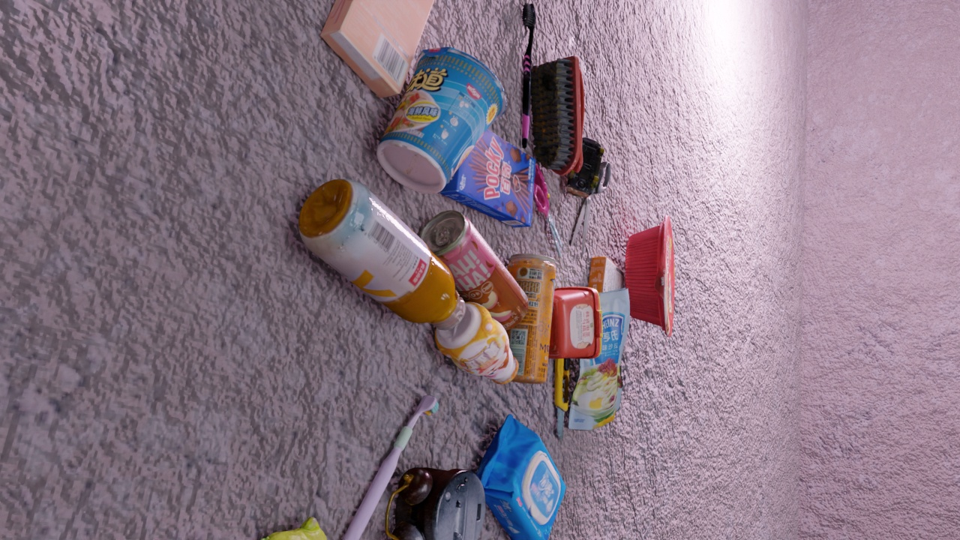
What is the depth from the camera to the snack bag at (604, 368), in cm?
94.3
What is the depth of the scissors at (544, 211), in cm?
88.5
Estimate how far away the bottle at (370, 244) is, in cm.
60.3
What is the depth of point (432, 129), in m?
0.60
